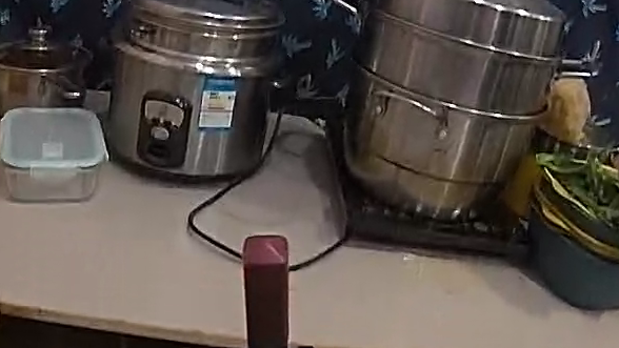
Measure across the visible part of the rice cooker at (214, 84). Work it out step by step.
Physical span ≈ 22.6 cm
Edges: (114, 65), (270, 95)
Span in pixels = sqrt((270 - 114)^2 + (95 - 65)^2) = 159 px
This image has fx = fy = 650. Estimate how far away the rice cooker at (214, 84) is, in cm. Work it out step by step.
Depth = focal length * physical span / span in pixels = 650 * 22.6 / 159 = 92.4 cm
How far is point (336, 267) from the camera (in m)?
0.816
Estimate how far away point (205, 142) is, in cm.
90.0
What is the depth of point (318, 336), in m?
0.688
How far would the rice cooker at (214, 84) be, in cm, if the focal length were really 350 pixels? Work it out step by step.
Depth = focal length * physical span / span in pixels = 350 * 22.6 / 159 = 49.7 cm
